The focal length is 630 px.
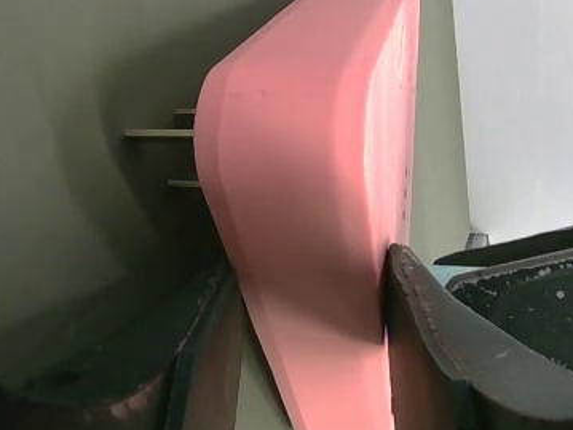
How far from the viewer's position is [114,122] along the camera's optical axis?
0.121m

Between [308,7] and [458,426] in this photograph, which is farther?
[308,7]

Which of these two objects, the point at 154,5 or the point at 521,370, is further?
the point at 154,5

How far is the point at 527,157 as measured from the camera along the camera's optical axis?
50.0 cm

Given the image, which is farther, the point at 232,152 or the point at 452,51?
the point at 452,51

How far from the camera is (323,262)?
0.396 feet

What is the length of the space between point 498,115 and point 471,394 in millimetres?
464

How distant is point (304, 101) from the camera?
0.104m

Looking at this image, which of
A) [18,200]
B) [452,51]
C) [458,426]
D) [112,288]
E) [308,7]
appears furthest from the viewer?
[452,51]

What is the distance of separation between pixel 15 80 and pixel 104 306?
0.045 m

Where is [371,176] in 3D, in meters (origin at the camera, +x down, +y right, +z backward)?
(-0.007, 0.015, -0.109)

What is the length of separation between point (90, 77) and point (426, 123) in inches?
10.62

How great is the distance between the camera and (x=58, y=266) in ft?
0.361

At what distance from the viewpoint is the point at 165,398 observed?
0.075 meters

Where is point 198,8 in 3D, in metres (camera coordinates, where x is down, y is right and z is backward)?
(-0.049, -0.021, -0.145)

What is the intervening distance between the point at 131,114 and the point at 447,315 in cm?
7.2

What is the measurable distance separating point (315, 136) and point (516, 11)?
40.7 centimetres

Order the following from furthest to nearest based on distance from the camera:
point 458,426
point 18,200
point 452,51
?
point 452,51 > point 18,200 > point 458,426

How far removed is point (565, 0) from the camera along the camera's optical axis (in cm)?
43.1

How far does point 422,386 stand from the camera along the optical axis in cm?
9.0

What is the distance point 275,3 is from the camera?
180mm

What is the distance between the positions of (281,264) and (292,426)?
9.5 cm

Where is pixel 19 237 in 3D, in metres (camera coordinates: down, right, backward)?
(0.004, -0.043, -0.103)
